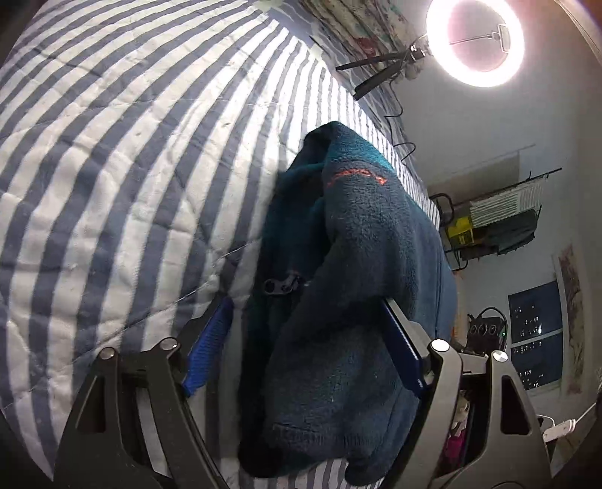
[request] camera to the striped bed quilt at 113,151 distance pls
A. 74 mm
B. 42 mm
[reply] A.
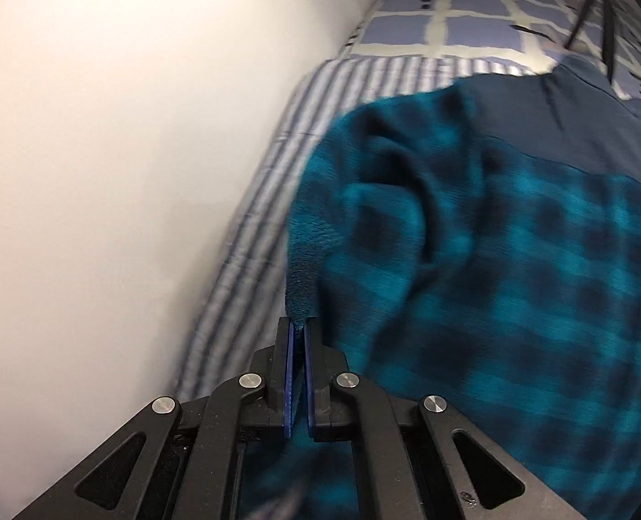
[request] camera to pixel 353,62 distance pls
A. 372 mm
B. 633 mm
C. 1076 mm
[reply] A.
